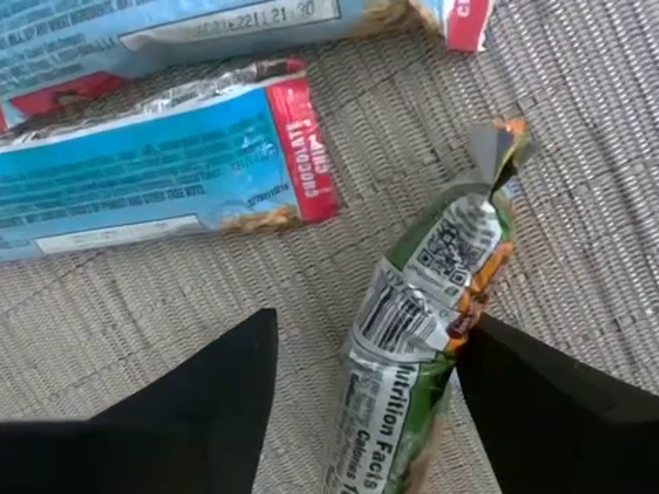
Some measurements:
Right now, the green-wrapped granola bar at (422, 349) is 0.026 m from the gripper tips.
